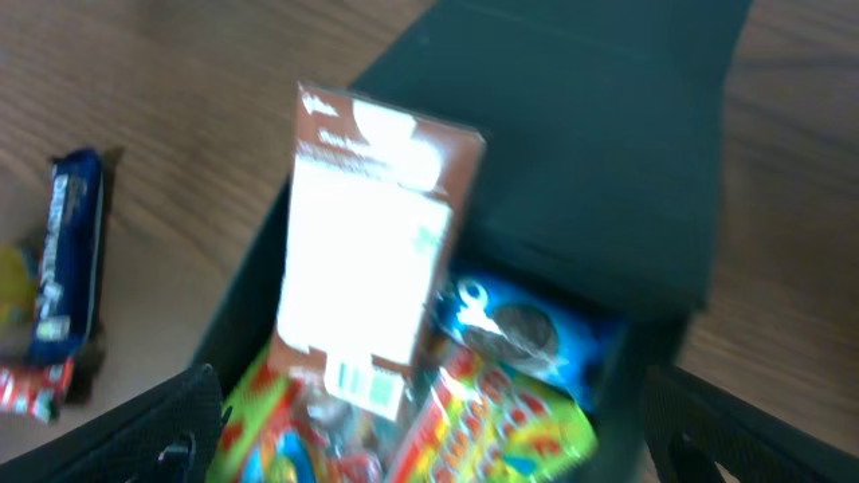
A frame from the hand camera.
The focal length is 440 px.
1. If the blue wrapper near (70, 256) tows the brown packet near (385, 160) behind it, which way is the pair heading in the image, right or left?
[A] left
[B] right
A
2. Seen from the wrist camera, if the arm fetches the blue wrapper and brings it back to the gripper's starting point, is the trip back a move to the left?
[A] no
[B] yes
A
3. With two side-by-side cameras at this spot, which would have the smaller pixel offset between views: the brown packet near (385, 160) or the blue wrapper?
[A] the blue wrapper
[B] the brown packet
A
